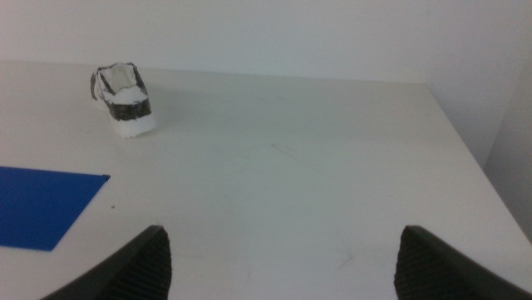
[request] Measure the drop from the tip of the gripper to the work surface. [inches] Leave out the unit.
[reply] 5.6
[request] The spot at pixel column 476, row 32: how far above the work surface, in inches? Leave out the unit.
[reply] 3.5
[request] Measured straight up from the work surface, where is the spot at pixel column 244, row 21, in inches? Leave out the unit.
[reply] 3.4
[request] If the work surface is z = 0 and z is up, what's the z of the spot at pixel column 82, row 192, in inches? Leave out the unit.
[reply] 0.0
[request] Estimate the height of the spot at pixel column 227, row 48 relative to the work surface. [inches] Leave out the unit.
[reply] 1.6
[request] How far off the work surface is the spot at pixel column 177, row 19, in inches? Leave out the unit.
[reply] 3.3
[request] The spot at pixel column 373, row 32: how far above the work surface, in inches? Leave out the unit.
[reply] 3.2
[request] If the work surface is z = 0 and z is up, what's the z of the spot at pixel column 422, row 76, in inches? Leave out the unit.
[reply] 0.6
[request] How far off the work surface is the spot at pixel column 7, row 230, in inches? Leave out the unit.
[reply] 0.0
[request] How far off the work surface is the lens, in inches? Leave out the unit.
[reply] 9.1
